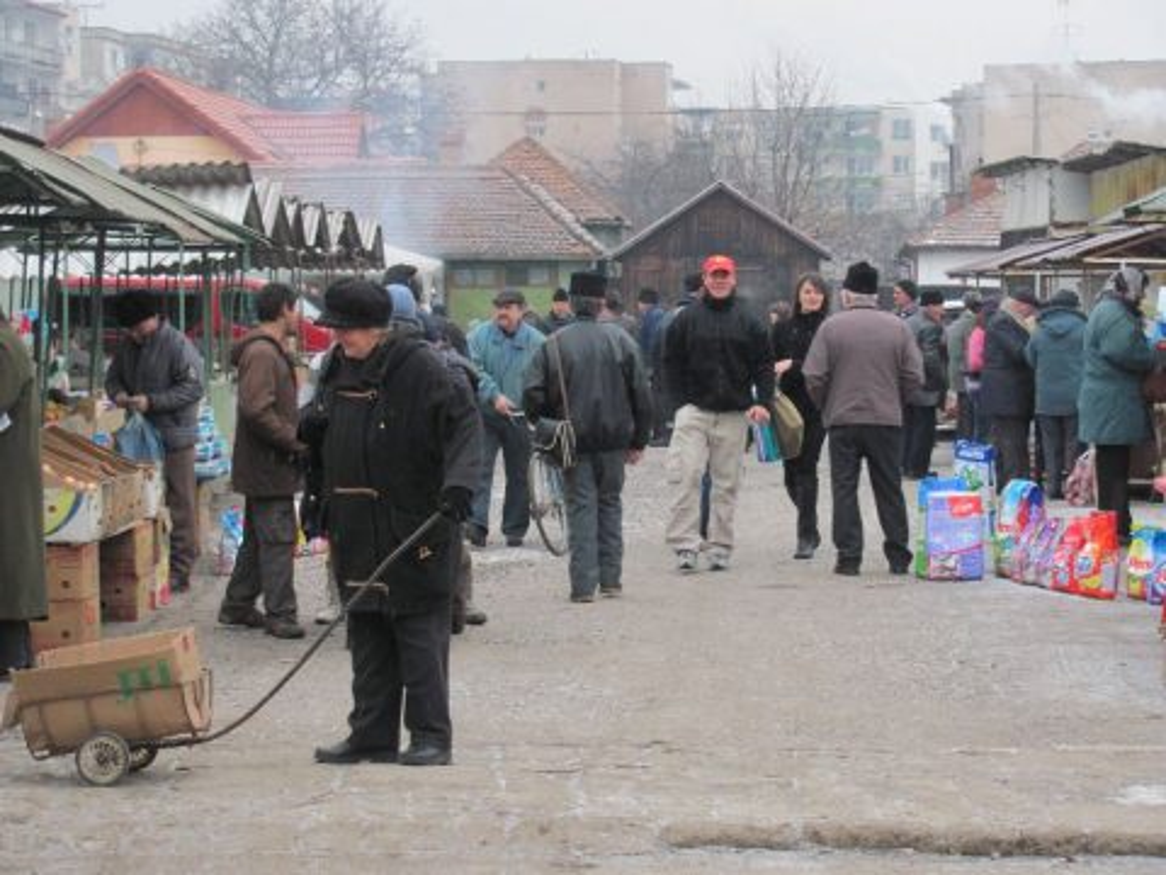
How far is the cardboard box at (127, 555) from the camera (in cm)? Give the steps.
Edge pixels: (143, 521), (142, 577)
True size ≈ 29.5 cm
Size in the image = √((143 − 142)² + (577 − 521)²) = 56 px
Focal length ≈ 2410 px
Depth = focal length × true size ÷ size in the image = 2410 × 29.5 ÷ 56 = 1269.6 cm
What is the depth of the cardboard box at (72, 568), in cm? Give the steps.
Edge pixels: (72, 544), (72, 600)
True size ≈ 26.5 cm
Size in the image = 600 − 544 = 56 px
Depth = focal length × true size ÷ size in the image = 2410 × 26.5 ÷ 56 = 1140.4 cm
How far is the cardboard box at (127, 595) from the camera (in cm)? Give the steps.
Edge pixels: (101, 598), (154, 598)
True size ≈ 28.3 cm
Size in the image = 154 − 101 = 53 px
Depth = focal length × true size ÷ size in the image = 2410 × 28.3 ÷ 53 = 1286.8 cm
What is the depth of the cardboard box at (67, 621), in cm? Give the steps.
Edge pixels: (31, 629), (101, 615)
True size ≈ 33.6 cm
Size in the image = √((101 − 31)² + (629 − 615)²) = 71 px
Depth = focal length × true size ÷ size in the image = 2410 × 33.6 ÷ 71 = 1140.5 cm
